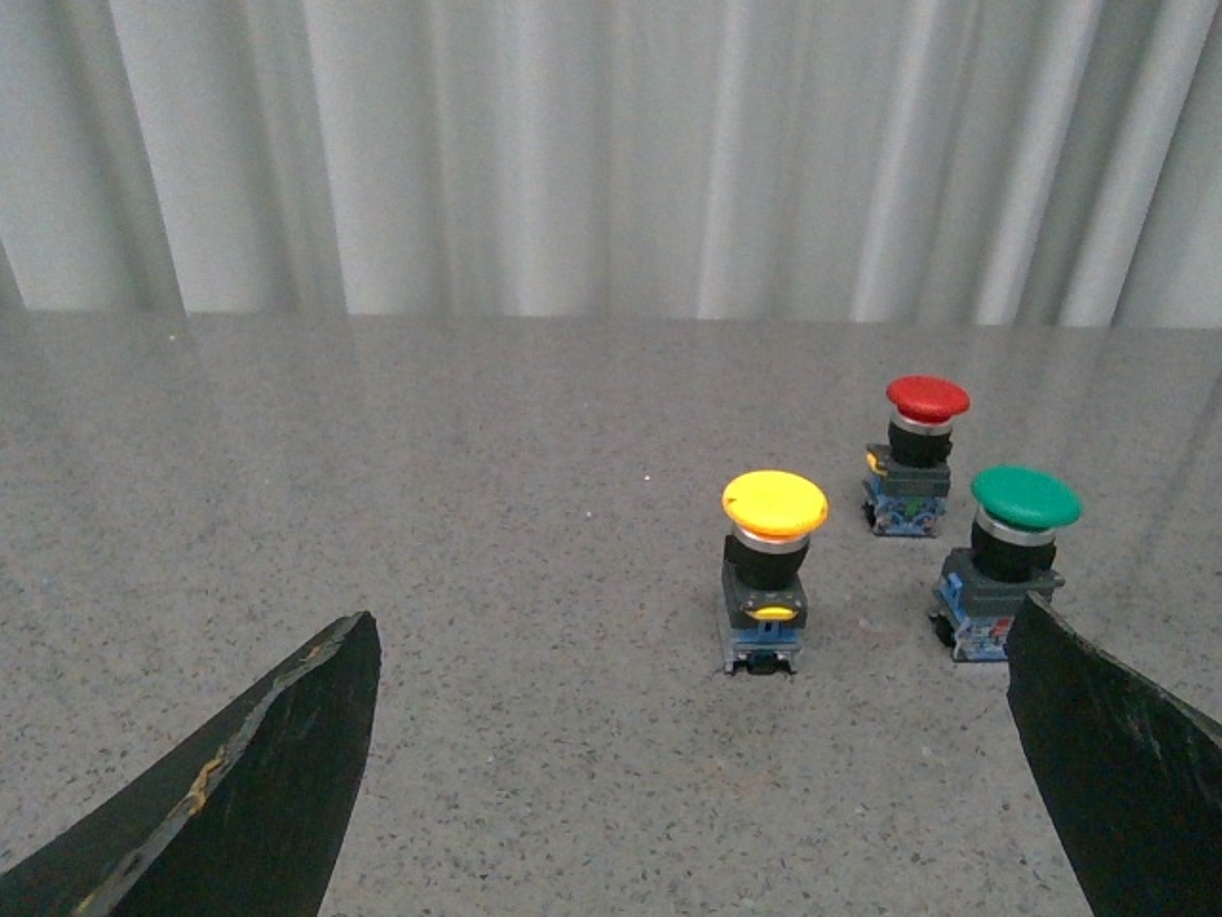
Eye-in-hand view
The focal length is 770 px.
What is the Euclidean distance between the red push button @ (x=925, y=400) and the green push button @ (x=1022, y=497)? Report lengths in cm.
8.6 centimeters
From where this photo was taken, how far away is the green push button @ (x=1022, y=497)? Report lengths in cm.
28.1 centimeters
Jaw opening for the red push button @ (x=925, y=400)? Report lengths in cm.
3.5 centimeters
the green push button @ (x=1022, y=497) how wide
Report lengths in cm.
3.6 centimeters
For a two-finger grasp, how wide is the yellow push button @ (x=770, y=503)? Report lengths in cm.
3.8 centimeters
